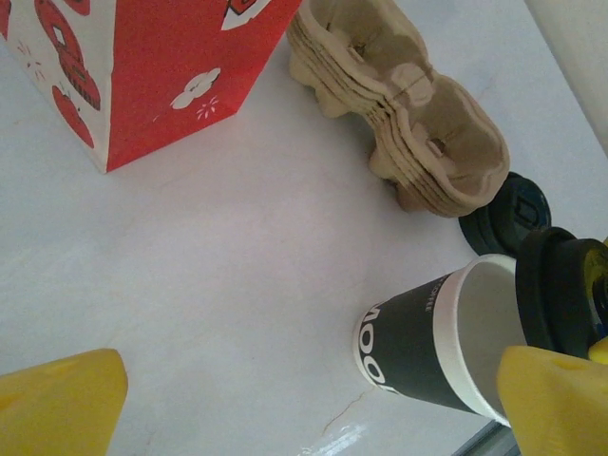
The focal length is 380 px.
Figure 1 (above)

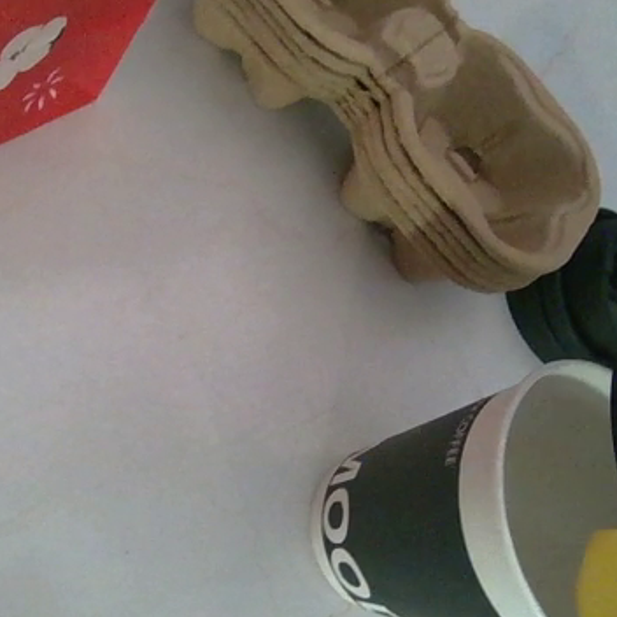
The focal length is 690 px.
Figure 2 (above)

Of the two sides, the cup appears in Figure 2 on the right.
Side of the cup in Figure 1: right.
